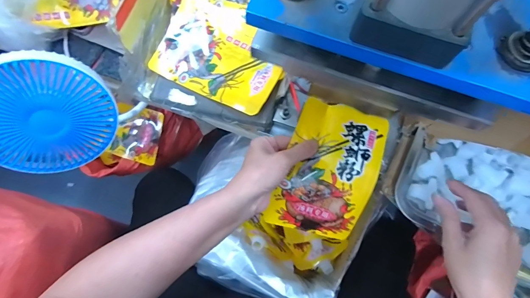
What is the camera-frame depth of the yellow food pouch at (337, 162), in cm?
39.1
